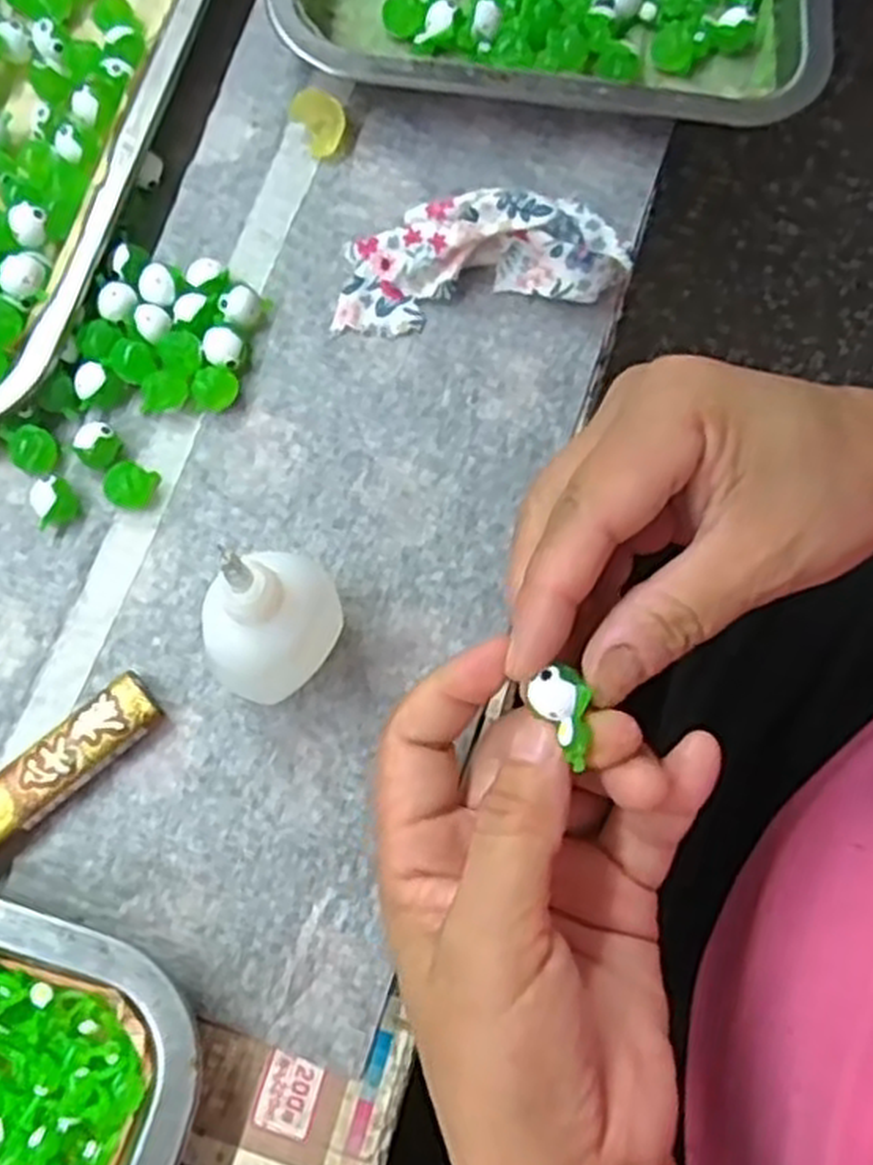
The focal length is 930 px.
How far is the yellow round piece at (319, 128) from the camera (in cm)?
35.5
